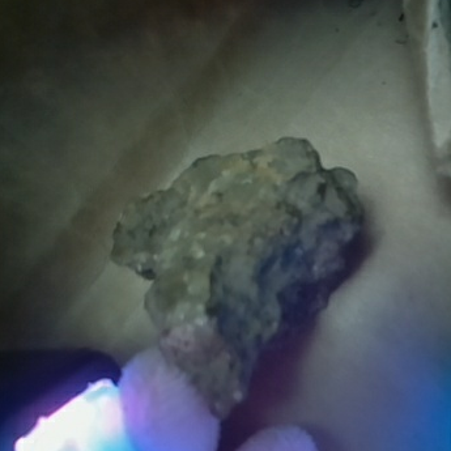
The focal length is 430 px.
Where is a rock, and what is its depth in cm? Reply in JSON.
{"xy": [243, 246], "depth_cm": 5.5}
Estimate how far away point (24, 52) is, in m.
0.068
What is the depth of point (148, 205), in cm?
6.4
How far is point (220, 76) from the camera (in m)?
0.089
